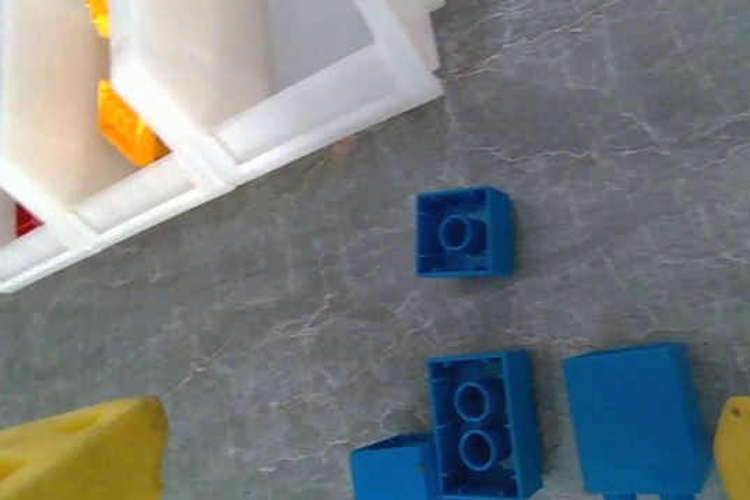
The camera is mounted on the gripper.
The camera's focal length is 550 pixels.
If rows were numbered upward starting from the bottom edge, which of the blue lego seen at <641, 436> or the blue brick seen at <465, 224> would be in a lower-numbered row? Answer: the blue lego
If you read the image row by row starting at the bottom edge, which of the blue brick seen at <465, 224> or the blue lego seen at <641, 436> comes up first? Answer: the blue lego
From the camera's perspective, should a hand pushing the blue lego seen at <641, 436> sideways away from the gripper start on its left or right side? Answer: left
If a finger tracing straight across the picture must touch the blue lego seen at <641, 436> before the blue brick seen at <465, 224>, does it start from the right or left? Answer: right
